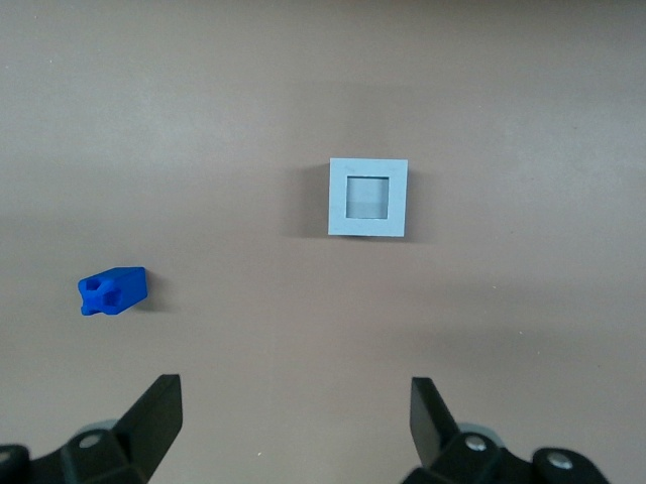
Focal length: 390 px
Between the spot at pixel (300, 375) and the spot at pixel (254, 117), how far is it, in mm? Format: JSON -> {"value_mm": 377}
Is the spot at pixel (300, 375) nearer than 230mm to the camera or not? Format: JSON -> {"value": false}
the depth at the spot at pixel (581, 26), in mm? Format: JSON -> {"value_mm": 513}
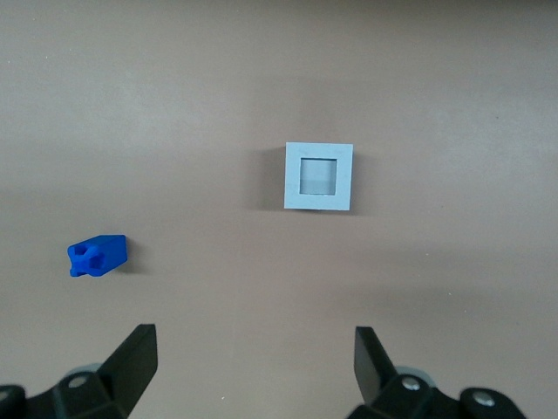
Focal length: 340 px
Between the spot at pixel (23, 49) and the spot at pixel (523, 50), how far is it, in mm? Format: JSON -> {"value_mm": 780}
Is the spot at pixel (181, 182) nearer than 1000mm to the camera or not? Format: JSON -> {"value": true}
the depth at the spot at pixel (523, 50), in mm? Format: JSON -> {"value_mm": 519}
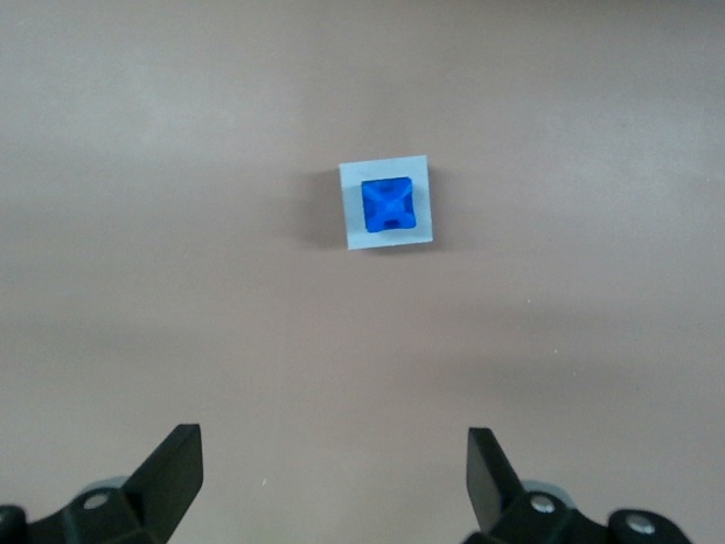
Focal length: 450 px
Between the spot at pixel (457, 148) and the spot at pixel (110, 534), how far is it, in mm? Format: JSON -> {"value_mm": 523}
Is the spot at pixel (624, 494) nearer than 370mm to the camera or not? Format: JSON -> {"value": false}
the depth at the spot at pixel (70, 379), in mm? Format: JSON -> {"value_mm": 586}
